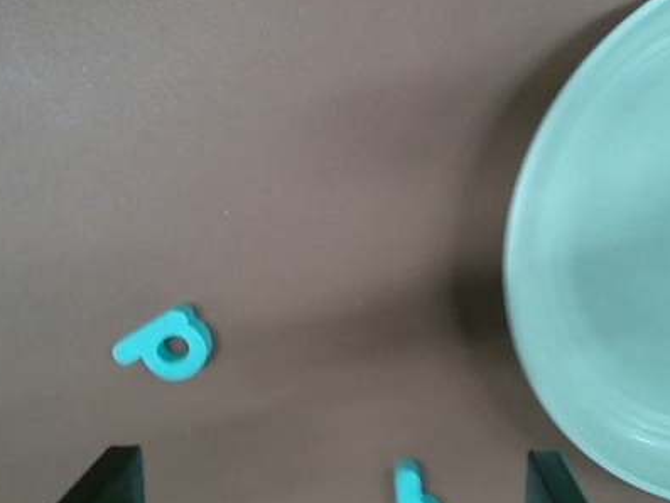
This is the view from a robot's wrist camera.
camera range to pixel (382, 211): 23.5 cm.
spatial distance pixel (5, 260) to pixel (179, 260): 6.3 cm.
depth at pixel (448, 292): 24.2 cm.
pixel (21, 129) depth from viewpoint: 23.2 cm.
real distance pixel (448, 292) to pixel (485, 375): 3.7 cm.
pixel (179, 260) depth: 24.2 cm.
